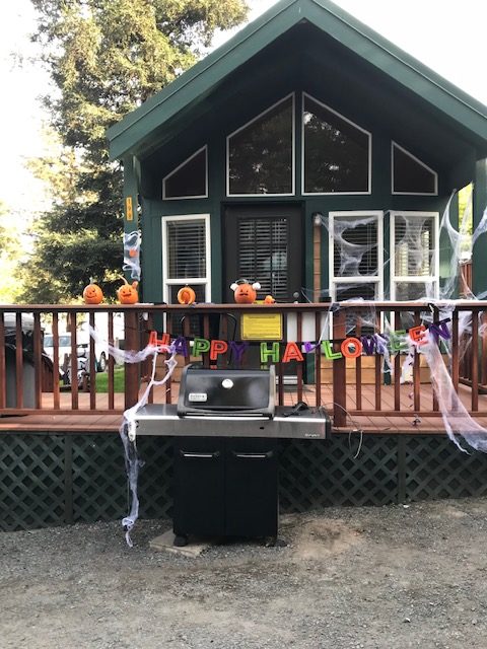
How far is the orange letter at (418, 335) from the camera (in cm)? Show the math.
Edge pixels: (417, 326), (417, 344)
True span: about 13.5 cm
Apparent span = 344 - 326 = 18 px
Focal length: about 550 px
Depth = focal length * true span / apparent span = 550 * 13.5 / 18 = 412.5 cm
